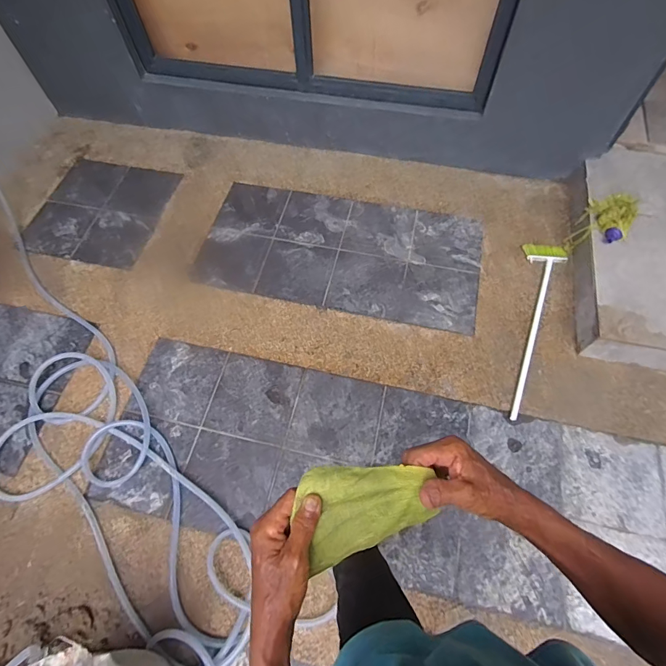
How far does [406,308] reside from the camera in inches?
60.13

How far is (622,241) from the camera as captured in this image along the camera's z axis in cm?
143.6

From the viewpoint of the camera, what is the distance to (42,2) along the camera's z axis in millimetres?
1619

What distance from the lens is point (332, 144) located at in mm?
1904

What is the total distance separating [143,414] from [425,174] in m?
1.587

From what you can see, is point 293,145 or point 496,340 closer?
point 496,340

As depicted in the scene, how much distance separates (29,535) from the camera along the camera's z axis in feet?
3.928

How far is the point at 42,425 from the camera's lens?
4.482 feet

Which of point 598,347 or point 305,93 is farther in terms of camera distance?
point 305,93

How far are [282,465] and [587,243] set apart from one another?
1.461 metres

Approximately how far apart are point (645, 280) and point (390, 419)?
103.5 cm

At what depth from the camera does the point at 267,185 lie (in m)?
1.846

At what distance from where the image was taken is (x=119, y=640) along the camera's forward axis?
3.502ft

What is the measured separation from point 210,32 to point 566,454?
89.96 inches

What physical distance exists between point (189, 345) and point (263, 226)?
0.633 meters

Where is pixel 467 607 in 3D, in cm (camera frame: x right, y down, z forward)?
(37.5, 76.8, 108.2)

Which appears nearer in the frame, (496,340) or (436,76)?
(496,340)

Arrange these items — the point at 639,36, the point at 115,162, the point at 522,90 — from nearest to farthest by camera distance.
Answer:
the point at 639,36 < the point at 522,90 < the point at 115,162

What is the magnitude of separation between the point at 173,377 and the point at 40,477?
0.516 metres

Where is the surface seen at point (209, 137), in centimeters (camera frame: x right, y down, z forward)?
(-63.5, -100.6, 199.0)

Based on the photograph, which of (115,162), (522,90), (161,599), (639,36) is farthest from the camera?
(115,162)

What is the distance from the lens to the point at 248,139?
1.971m

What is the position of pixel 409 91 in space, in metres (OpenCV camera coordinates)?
(0.332, -1.053, 1.689)
